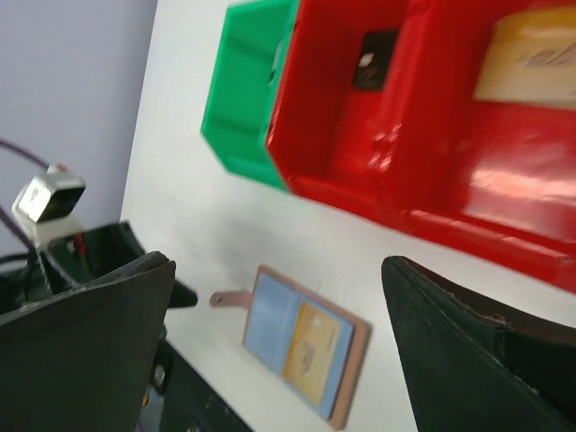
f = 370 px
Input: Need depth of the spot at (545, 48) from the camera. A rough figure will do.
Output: 236mm.
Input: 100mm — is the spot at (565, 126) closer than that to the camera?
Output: No.
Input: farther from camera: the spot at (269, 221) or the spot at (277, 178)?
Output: The spot at (269, 221).
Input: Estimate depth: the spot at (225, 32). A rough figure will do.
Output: 393mm.
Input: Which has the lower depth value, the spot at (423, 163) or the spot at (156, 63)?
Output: The spot at (423, 163).
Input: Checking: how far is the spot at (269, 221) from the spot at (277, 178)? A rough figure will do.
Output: 84mm.
